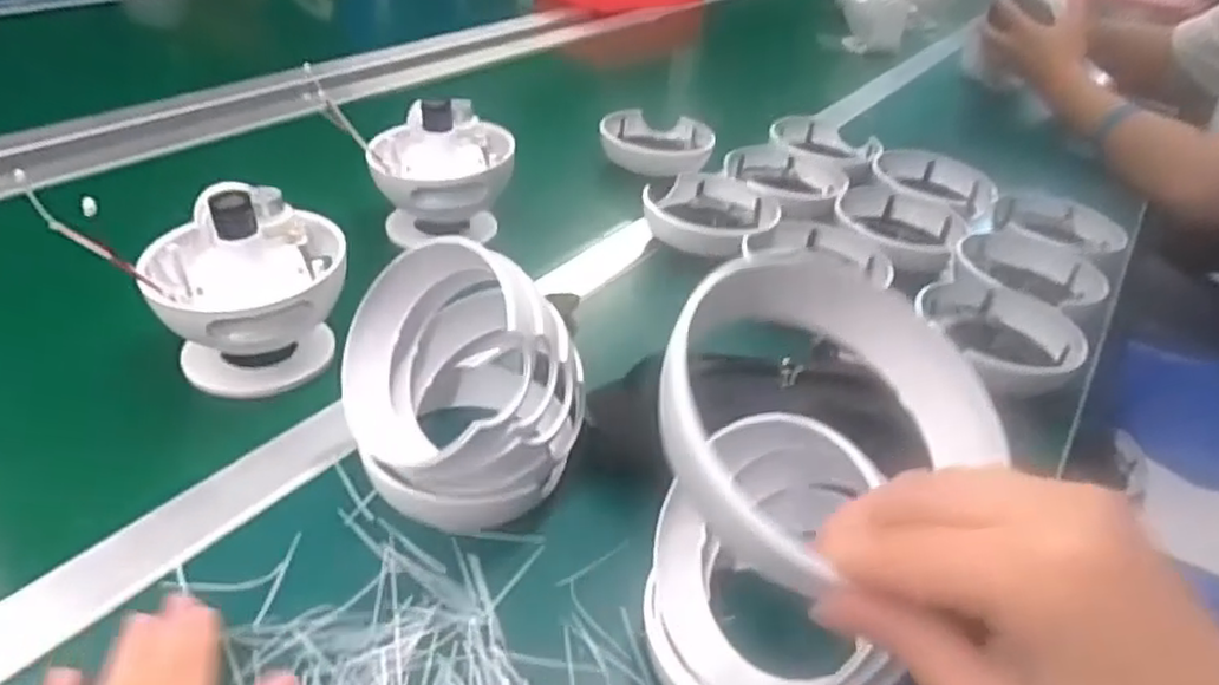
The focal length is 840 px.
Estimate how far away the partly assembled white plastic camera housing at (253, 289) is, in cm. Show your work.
Edges: (240, 181), (240, 399)
Real size: about 13.9 cm
Apparent size = 399 - 181 = 218 px
Depth = focal length * real size / apparent size = 840 * 13.9 / 218 = 53.6 cm
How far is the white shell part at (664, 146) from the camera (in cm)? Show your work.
Edges: (598, 132), (713, 150)
Real size: about 12.2 cm
Apparent size = sqrt((713 - 598)^2 + (150 - 132)^2) = 116 px
Depth = focal length * real size / apparent size = 840 * 12.2 / 116 = 88.3 cm
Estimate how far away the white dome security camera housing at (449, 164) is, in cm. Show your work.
Edges: (366, 160), (515, 160)
Real size: about 12.5 cm
Apparent size = 515 - 366 = 149 px
Depth = focal length * real size / apparent size = 840 * 12.5 / 149 = 70.5 cm
